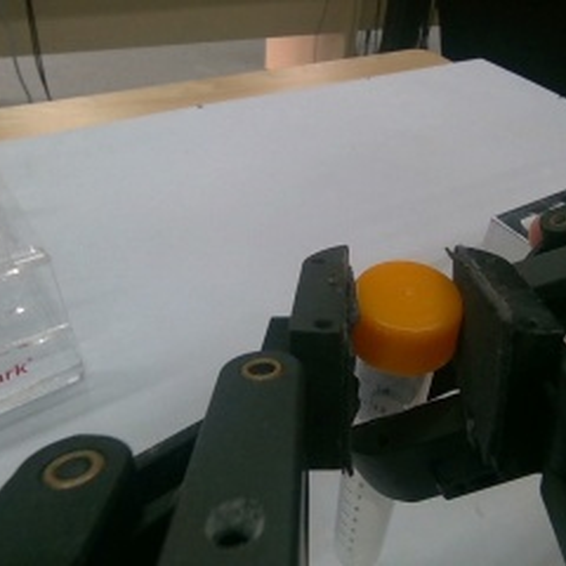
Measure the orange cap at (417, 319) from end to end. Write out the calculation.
Actual size ≈ 1.8 cm
Opposite edges: (360, 317), (459, 322)
Size in pixels = √((459 − 360)² + (322 − 317)²) = 99 px
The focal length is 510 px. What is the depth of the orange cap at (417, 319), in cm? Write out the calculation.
Depth = focal length × actual size ÷ size in pixels = 510 × 1.8 ÷ 99 = 9.3 cm
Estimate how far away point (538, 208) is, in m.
0.254
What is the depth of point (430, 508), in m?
0.211
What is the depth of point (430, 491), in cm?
10.8
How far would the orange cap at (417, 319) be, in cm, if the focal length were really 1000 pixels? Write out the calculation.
Depth = focal length × actual size ÷ size in pixels = 1000 × 1.8 ÷ 99 = 18.2 cm
